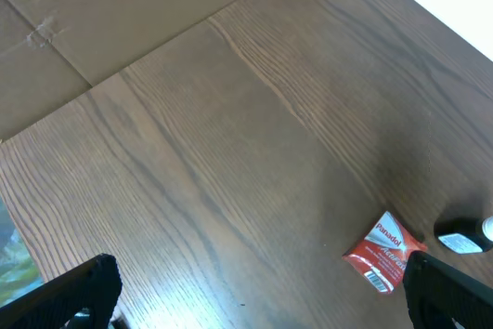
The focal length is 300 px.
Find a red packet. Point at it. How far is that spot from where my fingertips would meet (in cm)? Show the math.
Where the fingertips would meet: at (251, 268), depth: about 9.5 cm
Red packet: at (379, 256), depth: about 39.5 cm
Forward = object depth - fingertip depth = 39.5 - 9.5 = 30.0 cm
Right of the fingertips: about 16.4 cm
Down from the fingertips: about 9.0 cm
Total distance = sqrt(forward^2 + right^2 + down^2) = sqrt(30.0^2 + 16.4^2 + 9.0^2) = 35.4 cm
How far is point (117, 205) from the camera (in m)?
0.460
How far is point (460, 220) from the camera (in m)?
0.389
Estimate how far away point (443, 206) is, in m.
0.452
